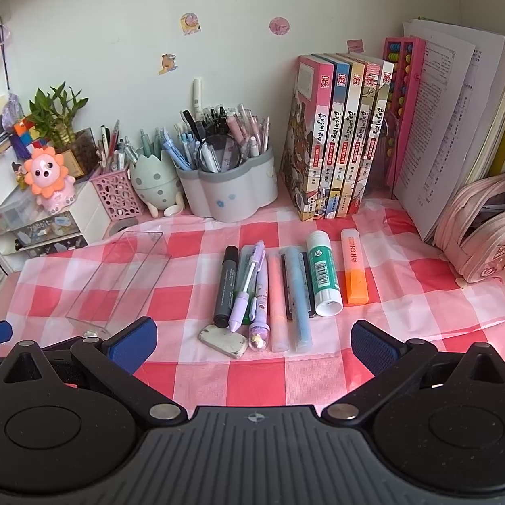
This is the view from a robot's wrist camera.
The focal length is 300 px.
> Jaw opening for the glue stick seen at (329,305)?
0.027 metres
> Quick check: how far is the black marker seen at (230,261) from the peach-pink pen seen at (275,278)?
0.062 metres
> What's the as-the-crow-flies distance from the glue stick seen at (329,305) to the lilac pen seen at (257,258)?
0.108 metres
